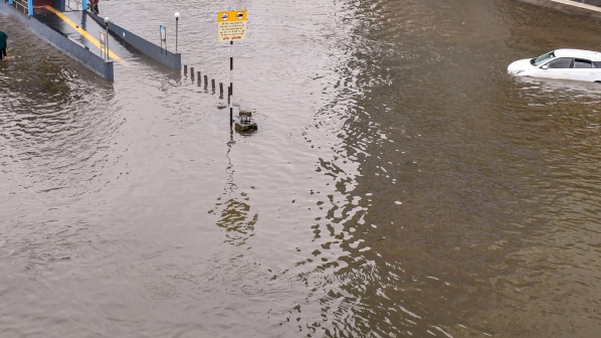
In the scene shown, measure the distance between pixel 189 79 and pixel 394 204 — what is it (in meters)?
11.9

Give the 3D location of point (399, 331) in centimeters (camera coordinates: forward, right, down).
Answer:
(1739, 186, 306)

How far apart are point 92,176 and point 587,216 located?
12.4 meters

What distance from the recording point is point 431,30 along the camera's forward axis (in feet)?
130

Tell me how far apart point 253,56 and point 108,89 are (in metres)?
6.49

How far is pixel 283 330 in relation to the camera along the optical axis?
17210 millimetres

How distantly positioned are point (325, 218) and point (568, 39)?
20.4m

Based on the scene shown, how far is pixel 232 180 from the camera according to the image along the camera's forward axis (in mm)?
23575

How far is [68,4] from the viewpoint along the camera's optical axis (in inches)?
1662

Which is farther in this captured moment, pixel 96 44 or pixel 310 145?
pixel 96 44

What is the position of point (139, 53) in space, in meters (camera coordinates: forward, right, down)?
(35.16, -6.35, -4.53)

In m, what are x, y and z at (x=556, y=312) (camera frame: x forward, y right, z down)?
(17.96, 4.95, 2.77)

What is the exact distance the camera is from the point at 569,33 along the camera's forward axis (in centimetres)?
3898

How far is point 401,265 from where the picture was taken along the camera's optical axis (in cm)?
1979

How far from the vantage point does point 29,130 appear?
26733 millimetres

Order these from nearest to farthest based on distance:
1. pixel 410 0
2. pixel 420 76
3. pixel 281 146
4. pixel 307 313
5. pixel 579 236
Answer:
1. pixel 307 313
2. pixel 579 236
3. pixel 281 146
4. pixel 420 76
5. pixel 410 0

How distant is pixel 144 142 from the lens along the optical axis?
2589cm

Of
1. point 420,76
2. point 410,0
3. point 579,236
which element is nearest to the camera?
point 579,236

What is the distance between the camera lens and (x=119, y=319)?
56.7ft

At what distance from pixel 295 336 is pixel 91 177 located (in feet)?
29.0

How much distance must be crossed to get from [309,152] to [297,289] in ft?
25.0

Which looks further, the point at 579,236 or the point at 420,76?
the point at 420,76
